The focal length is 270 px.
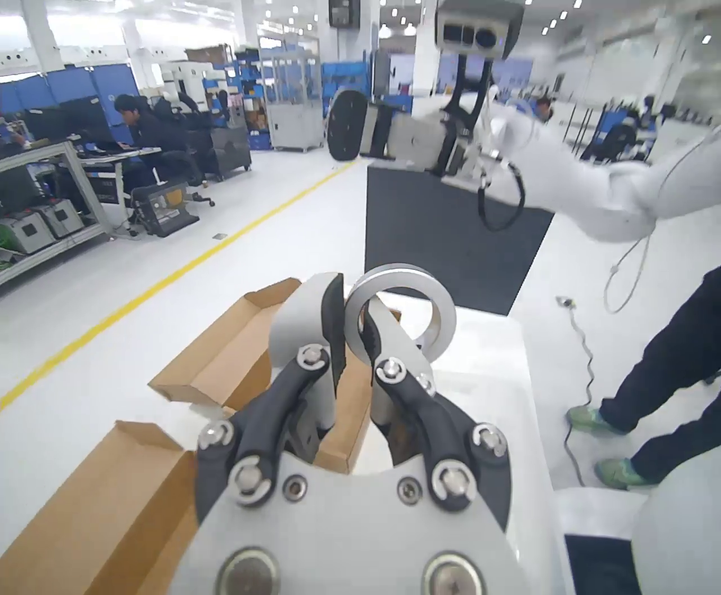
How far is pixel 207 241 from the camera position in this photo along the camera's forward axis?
2.585 metres

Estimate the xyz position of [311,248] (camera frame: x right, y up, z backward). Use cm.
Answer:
(-36.4, 47.7, -244.4)

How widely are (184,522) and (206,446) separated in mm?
426

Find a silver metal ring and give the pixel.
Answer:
[444,320]

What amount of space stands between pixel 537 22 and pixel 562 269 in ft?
20.440

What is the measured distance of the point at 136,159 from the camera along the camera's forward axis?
8.377 feet

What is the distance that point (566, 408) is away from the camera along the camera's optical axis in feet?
4.077

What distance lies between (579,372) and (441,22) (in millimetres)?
1775

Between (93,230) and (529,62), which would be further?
(529,62)

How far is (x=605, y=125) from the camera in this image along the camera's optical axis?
4237 millimetres

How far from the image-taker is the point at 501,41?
19.8cm

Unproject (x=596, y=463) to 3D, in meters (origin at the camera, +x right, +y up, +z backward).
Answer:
(1.005, -0.667, -1.021)

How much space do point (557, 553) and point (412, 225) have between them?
1.100 metres

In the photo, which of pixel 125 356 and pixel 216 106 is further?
pixel 216 106

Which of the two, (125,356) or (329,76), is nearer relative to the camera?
(125,356)

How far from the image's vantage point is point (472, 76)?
0.853 ft

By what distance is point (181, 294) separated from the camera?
192.5cm

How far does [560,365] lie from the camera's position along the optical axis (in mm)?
1443
